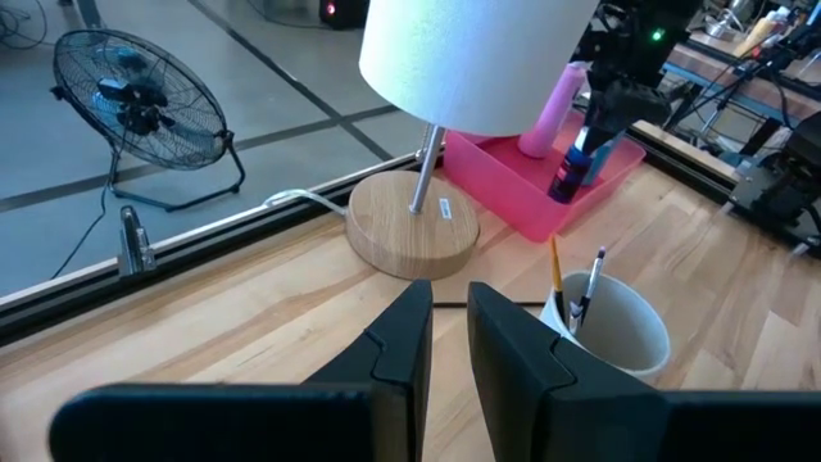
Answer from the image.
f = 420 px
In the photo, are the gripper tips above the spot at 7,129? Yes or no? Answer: No
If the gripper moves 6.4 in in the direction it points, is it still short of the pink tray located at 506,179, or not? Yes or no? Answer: Yes
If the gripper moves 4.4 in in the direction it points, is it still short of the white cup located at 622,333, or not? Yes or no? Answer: Yes
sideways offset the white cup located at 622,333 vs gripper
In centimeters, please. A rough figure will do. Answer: 15 cm to the right
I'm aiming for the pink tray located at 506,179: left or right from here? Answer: Right
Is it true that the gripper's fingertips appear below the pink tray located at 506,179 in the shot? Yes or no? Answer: Yes
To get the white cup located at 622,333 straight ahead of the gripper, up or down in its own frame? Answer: Down
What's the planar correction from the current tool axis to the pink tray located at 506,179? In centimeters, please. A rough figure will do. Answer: 10 cm to the right, then 5 cm down
